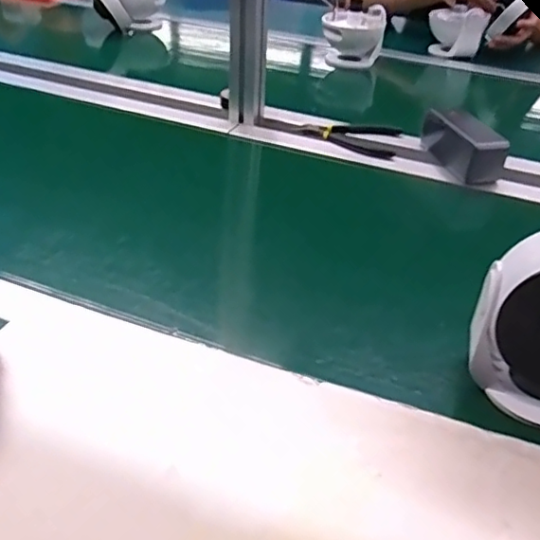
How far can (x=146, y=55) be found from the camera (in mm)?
1315

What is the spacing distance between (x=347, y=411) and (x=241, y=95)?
1.828 ft

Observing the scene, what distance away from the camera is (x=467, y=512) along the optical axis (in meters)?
0.355

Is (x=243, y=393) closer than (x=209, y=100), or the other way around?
(x=243, y=393)

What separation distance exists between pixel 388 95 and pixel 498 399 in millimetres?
903

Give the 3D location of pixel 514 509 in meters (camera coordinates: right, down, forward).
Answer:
(0.150, 0.147, 0.356)

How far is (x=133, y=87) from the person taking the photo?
0.981 m

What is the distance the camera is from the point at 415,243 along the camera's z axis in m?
0.787

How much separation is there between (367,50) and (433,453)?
3.058ft

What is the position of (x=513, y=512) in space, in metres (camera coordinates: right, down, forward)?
(0.149, 0.148, 0.355)

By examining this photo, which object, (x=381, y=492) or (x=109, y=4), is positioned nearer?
(x=381, y=492)

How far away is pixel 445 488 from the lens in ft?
1.208

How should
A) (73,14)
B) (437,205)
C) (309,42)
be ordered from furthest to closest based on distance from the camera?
(73,14), (309,42), (437,205)

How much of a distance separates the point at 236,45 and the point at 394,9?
700 mm

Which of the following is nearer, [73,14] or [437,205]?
[437,205]

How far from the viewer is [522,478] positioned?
14.66 inches

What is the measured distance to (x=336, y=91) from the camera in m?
1.159

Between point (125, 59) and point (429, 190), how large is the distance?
2.592 ft

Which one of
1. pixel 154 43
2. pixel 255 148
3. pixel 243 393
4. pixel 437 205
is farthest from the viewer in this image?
pixel 154 43

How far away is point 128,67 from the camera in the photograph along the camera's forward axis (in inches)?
49.87

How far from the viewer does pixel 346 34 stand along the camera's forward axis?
1086 mm

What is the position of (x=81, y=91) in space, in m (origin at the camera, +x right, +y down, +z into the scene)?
(-0.305, -0.290, 0.954)

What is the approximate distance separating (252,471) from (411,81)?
3.574ft
